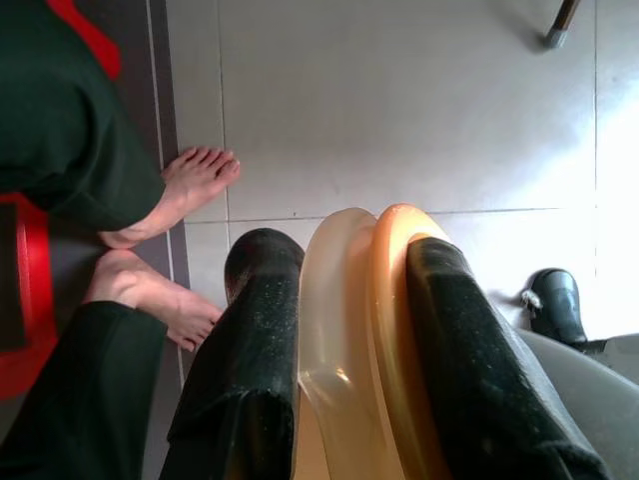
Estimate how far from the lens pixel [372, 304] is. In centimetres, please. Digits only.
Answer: 7.3
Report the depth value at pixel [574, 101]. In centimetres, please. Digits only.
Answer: 64.7
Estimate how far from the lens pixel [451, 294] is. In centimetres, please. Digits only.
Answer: 6.7
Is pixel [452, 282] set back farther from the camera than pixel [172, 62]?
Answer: No
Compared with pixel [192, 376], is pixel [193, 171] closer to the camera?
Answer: No
